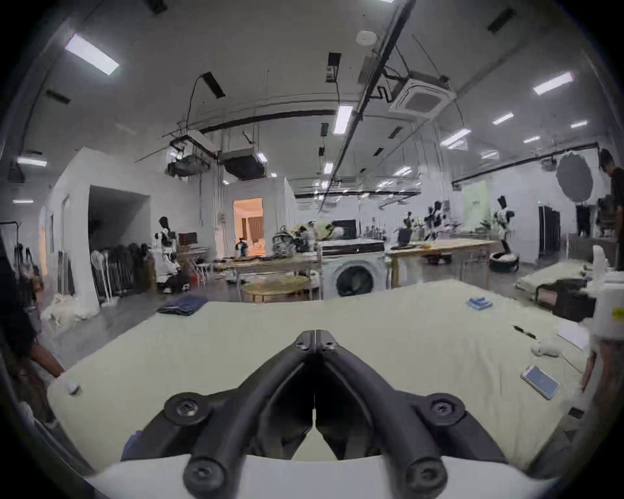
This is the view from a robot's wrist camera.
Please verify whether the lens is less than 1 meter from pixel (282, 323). Yes
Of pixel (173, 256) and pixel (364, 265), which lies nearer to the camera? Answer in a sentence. Pixel (364, 265) sits closer.
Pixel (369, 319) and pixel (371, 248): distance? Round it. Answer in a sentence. That's roughly 0.9 meters.
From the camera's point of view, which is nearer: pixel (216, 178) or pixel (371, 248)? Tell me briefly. Pixel (371, 248), by the look of it.
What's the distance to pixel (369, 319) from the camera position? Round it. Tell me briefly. 0.8 meters.
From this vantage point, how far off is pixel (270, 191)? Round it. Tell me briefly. Approximately 6.3 meters.
